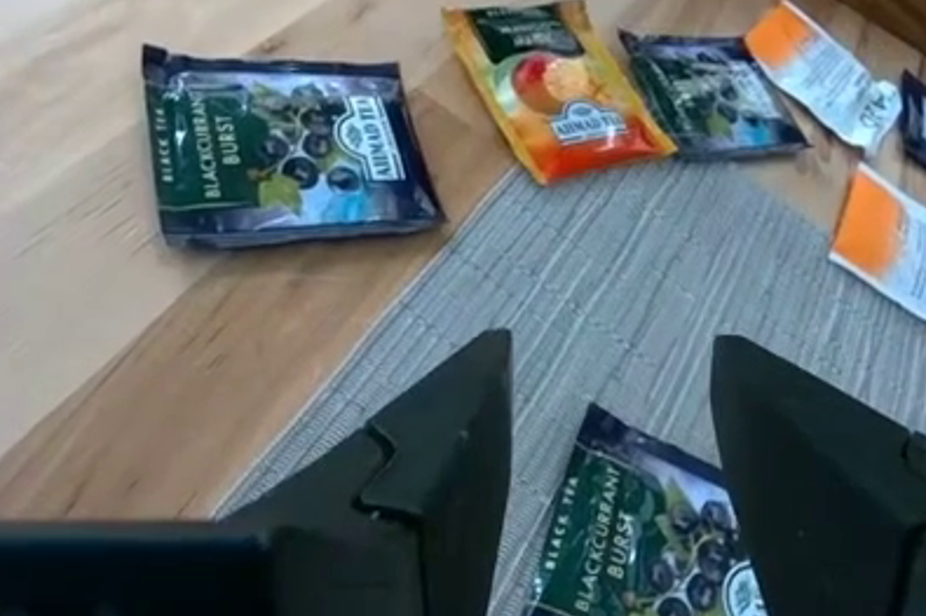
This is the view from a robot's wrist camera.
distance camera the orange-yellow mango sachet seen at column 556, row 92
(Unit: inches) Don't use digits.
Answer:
Eleven inches
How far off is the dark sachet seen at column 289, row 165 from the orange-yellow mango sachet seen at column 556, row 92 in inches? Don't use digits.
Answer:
Four inches
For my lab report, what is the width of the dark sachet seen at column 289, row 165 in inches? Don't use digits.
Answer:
Three inches
